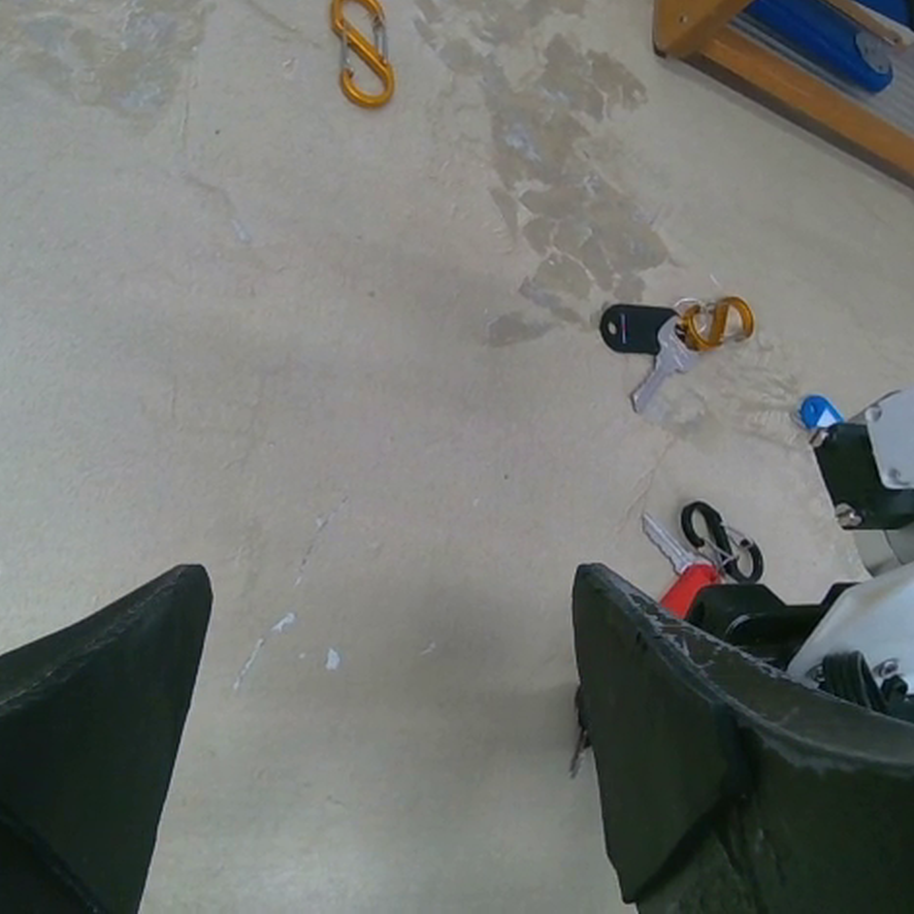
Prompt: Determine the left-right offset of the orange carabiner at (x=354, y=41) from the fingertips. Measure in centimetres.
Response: left by 2.1cm

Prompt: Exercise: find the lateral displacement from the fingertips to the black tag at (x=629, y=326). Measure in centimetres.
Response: right by 10.0cm

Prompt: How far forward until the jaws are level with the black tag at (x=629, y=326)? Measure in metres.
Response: around 0.192m

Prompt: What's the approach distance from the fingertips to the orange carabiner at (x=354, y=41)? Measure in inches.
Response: around 9.7in

